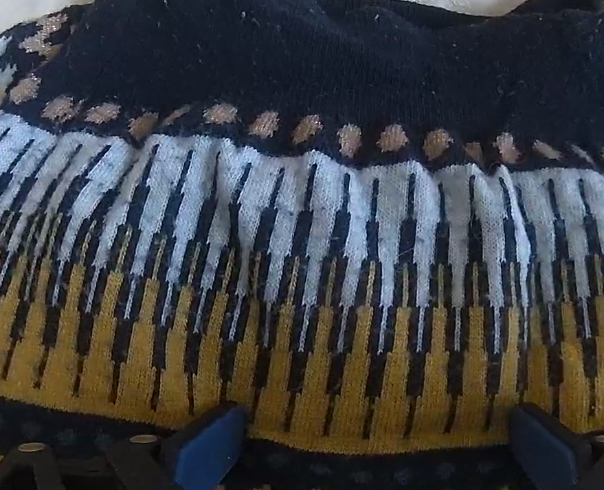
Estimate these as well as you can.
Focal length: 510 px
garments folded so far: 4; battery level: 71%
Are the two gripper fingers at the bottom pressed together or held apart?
They are held apart, with a wide gap between them.
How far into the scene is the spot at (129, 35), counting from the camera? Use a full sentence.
The distance between the lens and the spot at (129, 35) is 17.6 cm.
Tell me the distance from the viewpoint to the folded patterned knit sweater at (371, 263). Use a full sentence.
From the viewpoint of this photo, the folded patterned knit sweater at (371, 263) is 14.3 cm away.
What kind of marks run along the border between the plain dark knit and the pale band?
A row of small pinkish-tan oval spots runs along that border.
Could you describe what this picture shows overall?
A knitted garment in navy, pale grey and mustard fills most of the view, with bold patterned bands across it. At the bottom edge are two black gripper parts with blue tips, and a bit of whitish surface shows at the top.
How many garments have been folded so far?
4 garments have been folded so far.
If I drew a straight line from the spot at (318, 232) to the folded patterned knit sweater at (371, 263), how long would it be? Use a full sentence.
distance from the spot at (318, 232) to the folded patterned knit sweater at (371, 263) is roughly 1.7 cm
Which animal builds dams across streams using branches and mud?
The beaver
